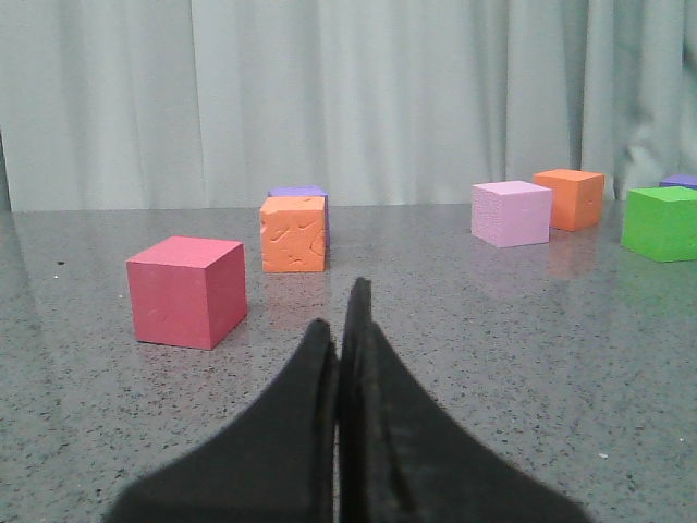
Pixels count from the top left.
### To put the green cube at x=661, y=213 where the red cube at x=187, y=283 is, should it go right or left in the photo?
left

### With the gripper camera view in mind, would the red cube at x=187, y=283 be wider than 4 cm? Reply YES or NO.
YES.

